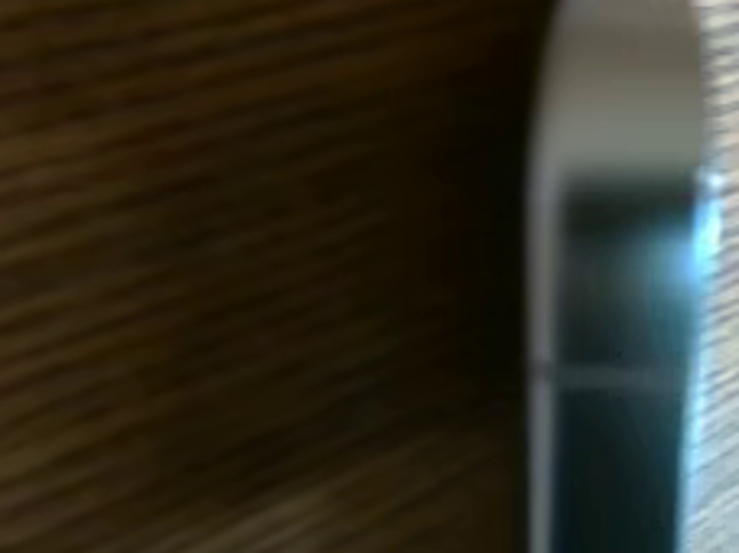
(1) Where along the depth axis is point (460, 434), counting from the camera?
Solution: 4.6 in
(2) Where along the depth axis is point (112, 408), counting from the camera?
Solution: 3.6 in
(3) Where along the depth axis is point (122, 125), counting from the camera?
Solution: 3.3 in
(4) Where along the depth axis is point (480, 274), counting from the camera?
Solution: 4.3 in
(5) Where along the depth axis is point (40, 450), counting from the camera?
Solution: 3.5 in
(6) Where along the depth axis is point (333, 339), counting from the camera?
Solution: 4.0 in
